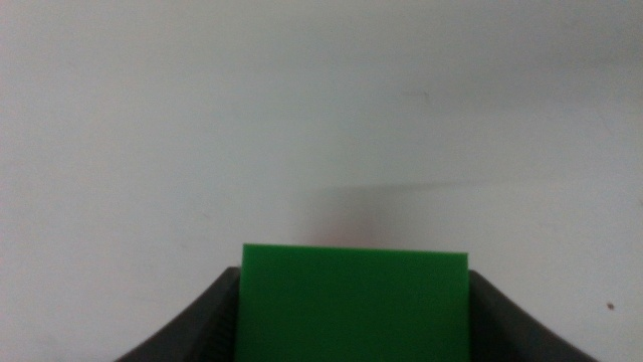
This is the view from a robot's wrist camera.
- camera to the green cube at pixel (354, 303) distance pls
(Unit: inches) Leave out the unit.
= 4.2
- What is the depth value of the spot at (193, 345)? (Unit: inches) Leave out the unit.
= 3.1
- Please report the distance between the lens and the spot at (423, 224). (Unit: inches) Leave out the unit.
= 9.9
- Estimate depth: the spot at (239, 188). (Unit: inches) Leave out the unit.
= 9.9
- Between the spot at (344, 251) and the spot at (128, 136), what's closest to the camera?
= spot at (344, 251)
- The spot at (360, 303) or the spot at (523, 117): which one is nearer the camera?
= spot at (360, 303)
